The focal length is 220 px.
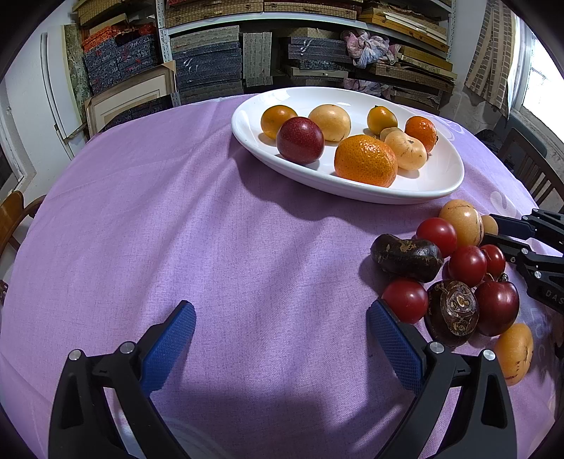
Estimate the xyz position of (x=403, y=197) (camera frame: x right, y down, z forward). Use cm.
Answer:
(7.7, -2.7, 12.2)

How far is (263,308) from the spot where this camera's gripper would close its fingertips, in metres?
0.019

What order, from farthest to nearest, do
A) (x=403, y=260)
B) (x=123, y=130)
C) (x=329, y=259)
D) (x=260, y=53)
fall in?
(x=260, y=53) → (x=123, y=130) → (x=329, y=259) → (x=403, y=260)

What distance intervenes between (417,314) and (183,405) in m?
0.131

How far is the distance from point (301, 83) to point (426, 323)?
1.366m

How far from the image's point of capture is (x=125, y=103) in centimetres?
80.8

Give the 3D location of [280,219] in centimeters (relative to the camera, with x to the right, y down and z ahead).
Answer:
(-0.2, -1.4, 15.4)

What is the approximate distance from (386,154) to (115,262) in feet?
0.706

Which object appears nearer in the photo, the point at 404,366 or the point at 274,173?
the point at 404,366

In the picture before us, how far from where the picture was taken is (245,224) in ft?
0.494

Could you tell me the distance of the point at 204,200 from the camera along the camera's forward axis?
161 mm

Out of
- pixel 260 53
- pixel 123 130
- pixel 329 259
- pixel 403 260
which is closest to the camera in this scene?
pixel 403 260

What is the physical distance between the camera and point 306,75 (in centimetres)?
100.5

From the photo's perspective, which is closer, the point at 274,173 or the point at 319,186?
the point at 319,186

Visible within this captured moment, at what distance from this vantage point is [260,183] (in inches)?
6.95

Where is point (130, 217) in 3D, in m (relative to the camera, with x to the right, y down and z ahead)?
(-0.135, -0.020, 0.157)

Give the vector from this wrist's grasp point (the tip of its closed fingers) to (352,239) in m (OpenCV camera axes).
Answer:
(0.048, -0.035, 0.012)

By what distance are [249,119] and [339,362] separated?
9.00 inches

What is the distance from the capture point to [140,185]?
186 millimetres

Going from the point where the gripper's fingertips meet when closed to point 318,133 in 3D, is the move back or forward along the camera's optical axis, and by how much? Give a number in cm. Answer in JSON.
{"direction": "forward", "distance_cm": 2.6}

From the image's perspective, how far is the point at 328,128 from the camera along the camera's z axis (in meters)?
0.192

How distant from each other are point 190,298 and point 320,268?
3.13 inches

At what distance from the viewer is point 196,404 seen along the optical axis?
0.081 meters

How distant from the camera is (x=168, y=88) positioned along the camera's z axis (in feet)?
2.781

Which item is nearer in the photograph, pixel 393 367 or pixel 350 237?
pixel 393 367

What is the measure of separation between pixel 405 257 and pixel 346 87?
1397 mm

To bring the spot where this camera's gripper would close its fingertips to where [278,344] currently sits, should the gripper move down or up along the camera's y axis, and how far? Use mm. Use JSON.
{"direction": "down", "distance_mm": 19}
